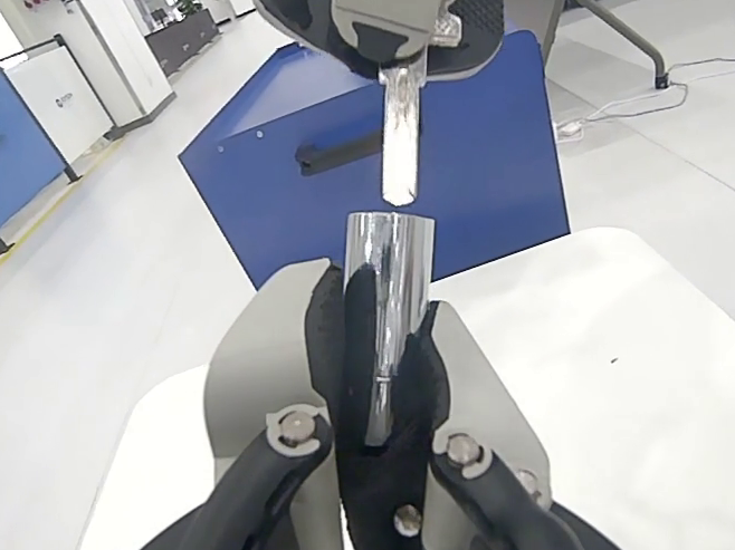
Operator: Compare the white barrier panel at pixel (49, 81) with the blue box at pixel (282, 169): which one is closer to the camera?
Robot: The blue box
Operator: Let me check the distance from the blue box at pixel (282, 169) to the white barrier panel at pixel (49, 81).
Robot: 578.0 cm
